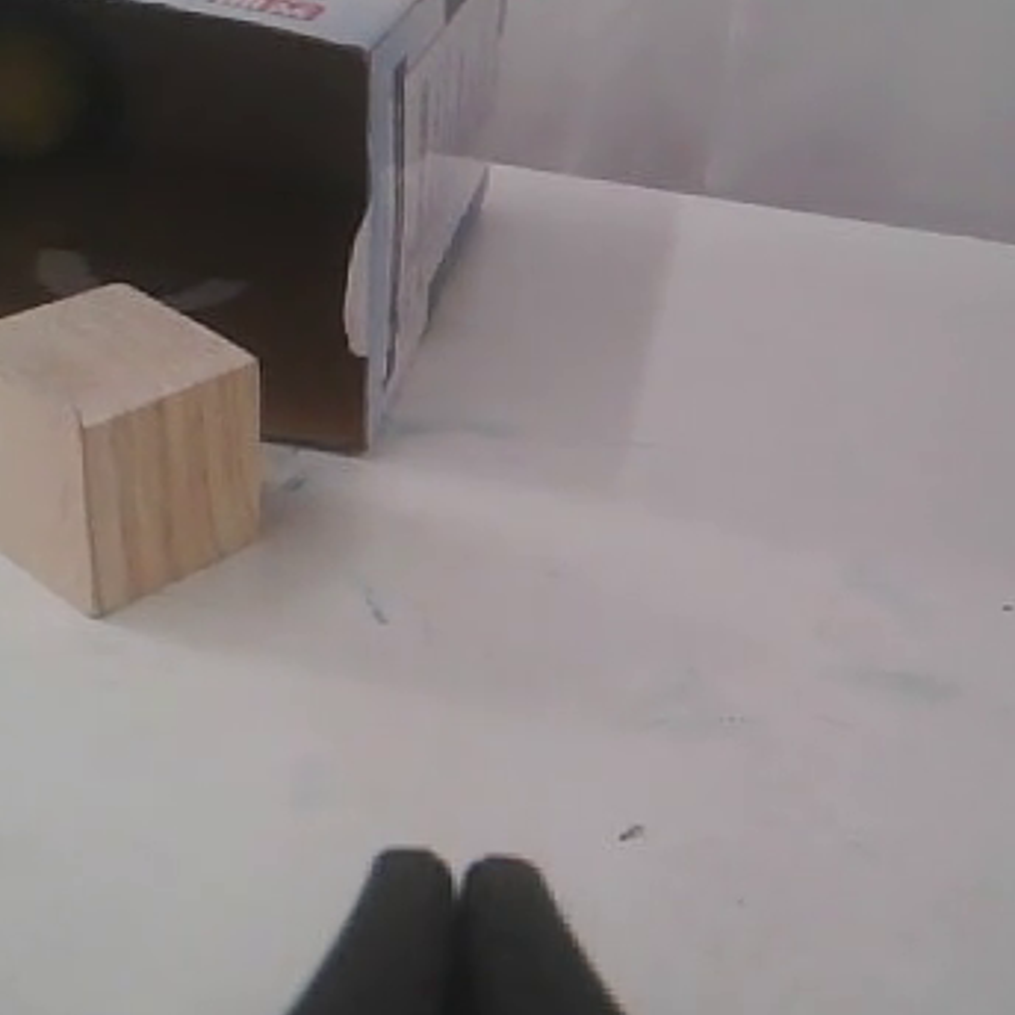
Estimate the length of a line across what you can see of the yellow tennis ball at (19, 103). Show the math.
Real span ≈ 5.4 cm
Endpoints: (19, 28), (19, 157)
Apparent span = 157 - 28 = 129 px
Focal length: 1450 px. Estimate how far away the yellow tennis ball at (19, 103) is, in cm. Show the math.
Depth = focal length · real span / apparent span = 1450 · 5.4 / 129 = 60.7 cm
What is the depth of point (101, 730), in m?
0.361
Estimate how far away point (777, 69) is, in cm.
72.2
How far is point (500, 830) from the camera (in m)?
0.345
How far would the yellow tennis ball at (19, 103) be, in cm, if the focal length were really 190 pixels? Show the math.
Depth = focal length · real span / apparent span = 190 · 5.4 / 129 = 8.0 cm
